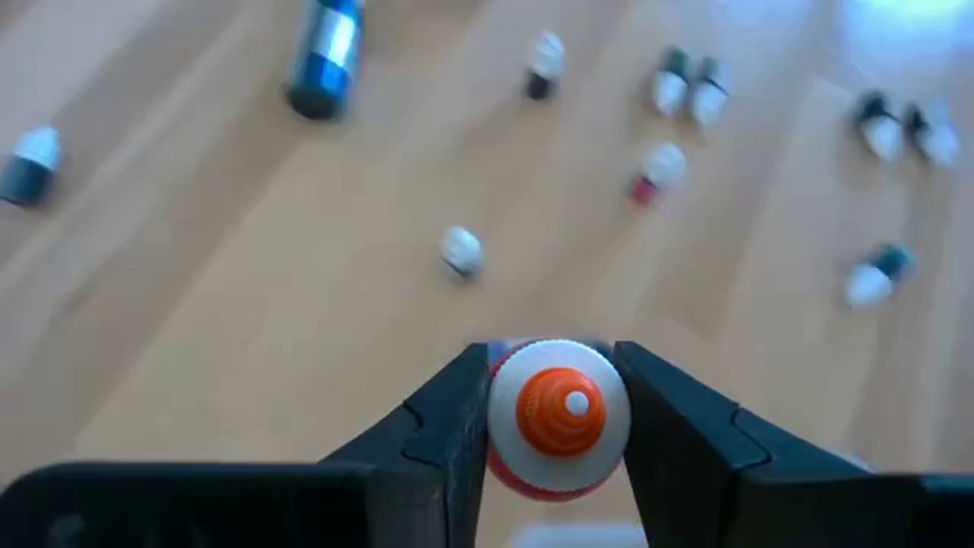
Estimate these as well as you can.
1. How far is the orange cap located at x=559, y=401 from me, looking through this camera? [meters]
0.084 m
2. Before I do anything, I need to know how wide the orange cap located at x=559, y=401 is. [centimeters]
1.5 cm
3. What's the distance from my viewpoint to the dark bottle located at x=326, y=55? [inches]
11.6 in
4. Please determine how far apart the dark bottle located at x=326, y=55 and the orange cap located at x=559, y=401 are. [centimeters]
28.5 cm
